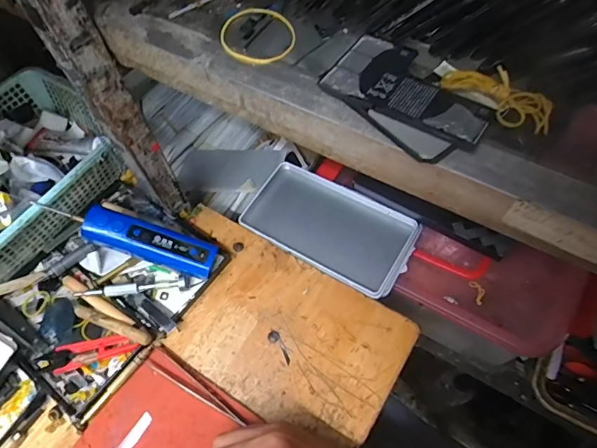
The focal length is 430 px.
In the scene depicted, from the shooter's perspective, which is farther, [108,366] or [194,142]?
[194,142]

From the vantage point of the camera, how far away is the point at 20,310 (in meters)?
0.45

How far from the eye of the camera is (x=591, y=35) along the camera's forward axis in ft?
0.63

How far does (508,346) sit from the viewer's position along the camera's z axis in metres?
0.41

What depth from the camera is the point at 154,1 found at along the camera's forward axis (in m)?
0.32

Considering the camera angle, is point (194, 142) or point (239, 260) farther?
point (194, 142)

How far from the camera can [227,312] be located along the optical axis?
43.0 centimetres

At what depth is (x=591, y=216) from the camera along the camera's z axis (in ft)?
0.66

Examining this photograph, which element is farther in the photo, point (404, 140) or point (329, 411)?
point (329, 411)

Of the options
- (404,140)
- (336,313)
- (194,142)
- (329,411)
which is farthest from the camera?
(194,142)

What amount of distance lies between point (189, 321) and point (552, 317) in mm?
356

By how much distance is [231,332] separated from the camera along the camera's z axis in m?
0.42

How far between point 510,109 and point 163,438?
1.207 ft

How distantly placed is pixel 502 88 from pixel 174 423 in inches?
14.21

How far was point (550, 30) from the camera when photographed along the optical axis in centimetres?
20.9

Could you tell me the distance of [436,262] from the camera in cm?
46.1

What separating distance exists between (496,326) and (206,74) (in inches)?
13.67

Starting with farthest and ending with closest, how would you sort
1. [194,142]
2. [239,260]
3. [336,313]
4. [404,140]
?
1. [194,142]
2. [239,260]
3. [336,313]
4. [404,140]

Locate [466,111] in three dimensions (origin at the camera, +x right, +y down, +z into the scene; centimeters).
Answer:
(8.8, -5.9, 22.6)

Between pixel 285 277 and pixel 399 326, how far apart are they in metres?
0.12

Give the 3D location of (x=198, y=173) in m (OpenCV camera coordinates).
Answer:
(-0.145, -0.074, 0.622)

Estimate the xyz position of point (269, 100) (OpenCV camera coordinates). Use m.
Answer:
(-0.018, -0.077, 0.268)

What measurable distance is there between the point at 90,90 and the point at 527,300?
1.455 ft
